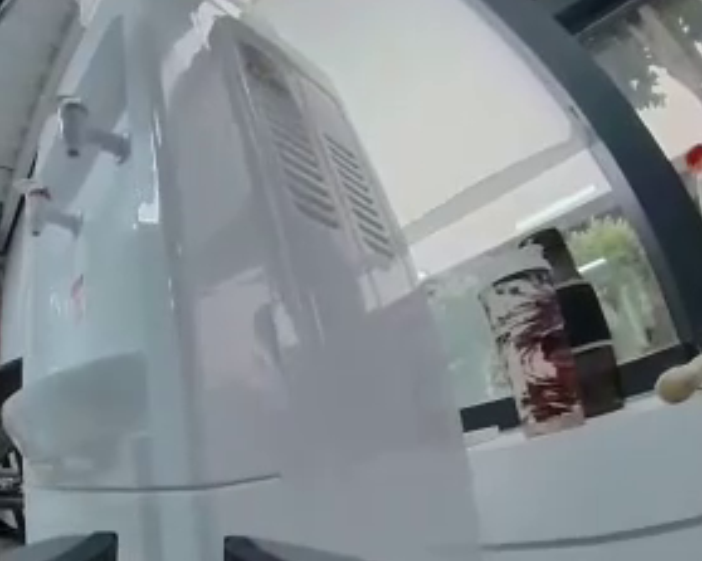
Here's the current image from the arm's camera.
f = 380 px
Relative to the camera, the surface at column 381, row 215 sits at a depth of 14.2 inches.
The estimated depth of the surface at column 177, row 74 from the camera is 7.9 inches.
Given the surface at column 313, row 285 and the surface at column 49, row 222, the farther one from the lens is the surface at column 49, row 222.
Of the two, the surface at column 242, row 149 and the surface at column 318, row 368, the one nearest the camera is the surface at column 318, row 368.
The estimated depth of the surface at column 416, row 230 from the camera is 33.9 inches.
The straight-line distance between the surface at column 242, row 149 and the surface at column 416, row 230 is 26.5 inches.
